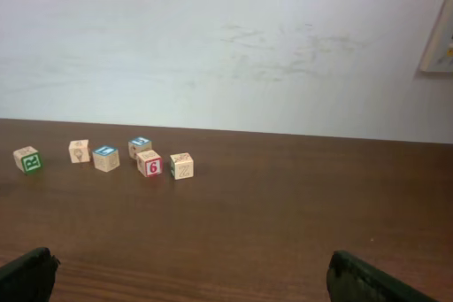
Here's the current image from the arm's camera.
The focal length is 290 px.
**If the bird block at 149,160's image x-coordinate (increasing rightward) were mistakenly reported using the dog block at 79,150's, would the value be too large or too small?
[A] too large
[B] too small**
[B]

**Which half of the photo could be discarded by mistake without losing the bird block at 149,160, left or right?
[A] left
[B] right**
[B]

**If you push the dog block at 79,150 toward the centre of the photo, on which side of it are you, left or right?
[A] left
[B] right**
[A]

